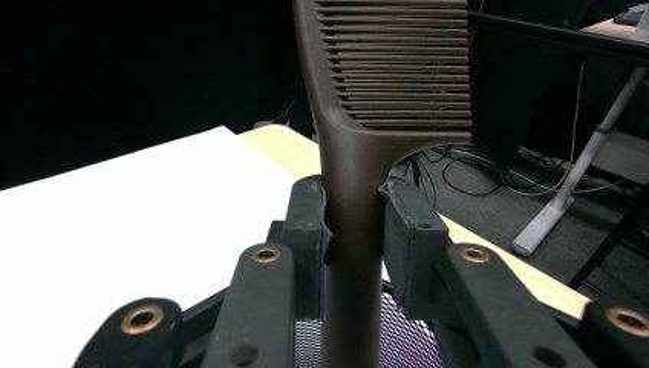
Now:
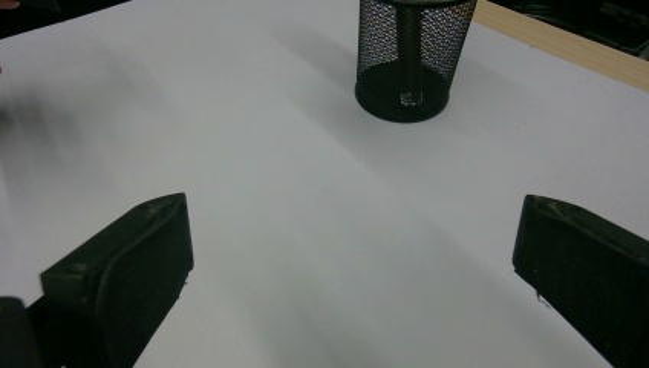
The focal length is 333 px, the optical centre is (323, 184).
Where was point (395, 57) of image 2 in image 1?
out of view
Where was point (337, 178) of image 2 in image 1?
out of view
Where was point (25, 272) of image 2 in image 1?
out of view
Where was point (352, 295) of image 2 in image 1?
out of view
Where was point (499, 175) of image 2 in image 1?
out of view
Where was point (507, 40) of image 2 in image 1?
hidden
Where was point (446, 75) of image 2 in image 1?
out of view
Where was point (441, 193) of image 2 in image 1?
out of view
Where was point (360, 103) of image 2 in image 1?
out of view
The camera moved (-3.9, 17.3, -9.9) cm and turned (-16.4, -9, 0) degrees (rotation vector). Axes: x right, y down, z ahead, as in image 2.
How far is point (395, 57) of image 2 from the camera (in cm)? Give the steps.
In image 1: out of view, so can't triangulate
Depth by eye ≈ 23.7 cm
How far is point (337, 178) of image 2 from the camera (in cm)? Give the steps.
In image 1: out of view, so can't triangulate
Depth by eye ≈ 24.4 cm
